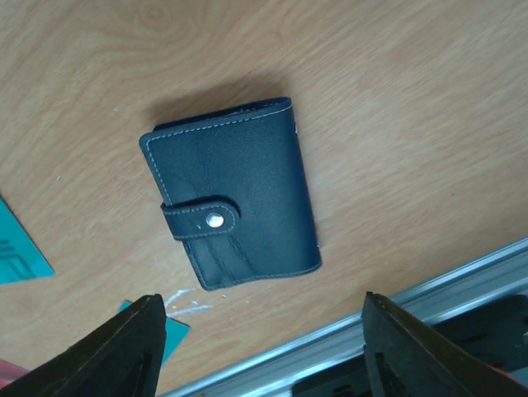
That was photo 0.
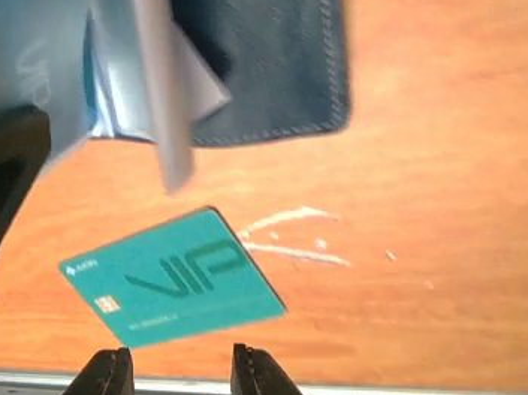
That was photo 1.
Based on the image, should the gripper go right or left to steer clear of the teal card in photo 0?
Right.
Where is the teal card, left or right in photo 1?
Left.
